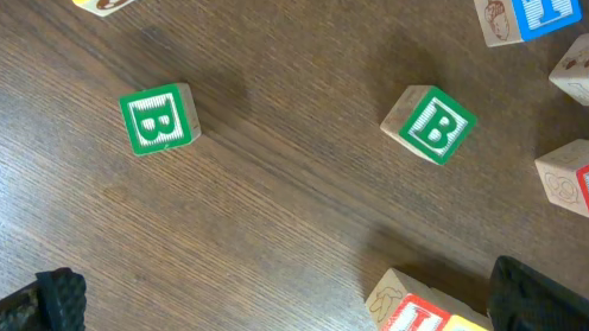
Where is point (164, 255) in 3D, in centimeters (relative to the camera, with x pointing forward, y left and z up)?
(22.9, 7.8, -5.4)

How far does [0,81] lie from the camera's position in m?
0.201

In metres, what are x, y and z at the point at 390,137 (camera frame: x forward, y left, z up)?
(0.225, -0.055, 0.017)

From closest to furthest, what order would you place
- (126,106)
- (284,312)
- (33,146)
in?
(126,106) < (33,146) < (284,312)

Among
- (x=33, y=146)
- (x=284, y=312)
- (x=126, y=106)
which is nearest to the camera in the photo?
(x=126, y=106)

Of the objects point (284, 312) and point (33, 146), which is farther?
point (284, 312)

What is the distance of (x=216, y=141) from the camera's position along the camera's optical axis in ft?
0.714

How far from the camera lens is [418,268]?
243 mm

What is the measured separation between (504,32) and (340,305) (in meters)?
0.180

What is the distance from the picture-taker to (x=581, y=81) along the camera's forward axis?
0.205 meters

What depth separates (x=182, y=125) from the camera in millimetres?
191

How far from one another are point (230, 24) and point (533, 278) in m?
0.180

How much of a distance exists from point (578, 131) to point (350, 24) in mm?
150

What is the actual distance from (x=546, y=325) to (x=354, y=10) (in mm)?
179

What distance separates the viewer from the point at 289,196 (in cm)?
22.7

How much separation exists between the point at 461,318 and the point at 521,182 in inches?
3.49

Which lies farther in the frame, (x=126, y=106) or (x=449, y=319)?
(x=449, y=319)

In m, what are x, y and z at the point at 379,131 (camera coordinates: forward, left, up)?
(0.224, -0.048, 0.020)

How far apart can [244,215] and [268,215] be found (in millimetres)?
15

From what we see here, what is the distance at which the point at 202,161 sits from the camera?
21.9cm

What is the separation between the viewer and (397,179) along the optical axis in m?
0.231

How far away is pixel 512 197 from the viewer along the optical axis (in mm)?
239
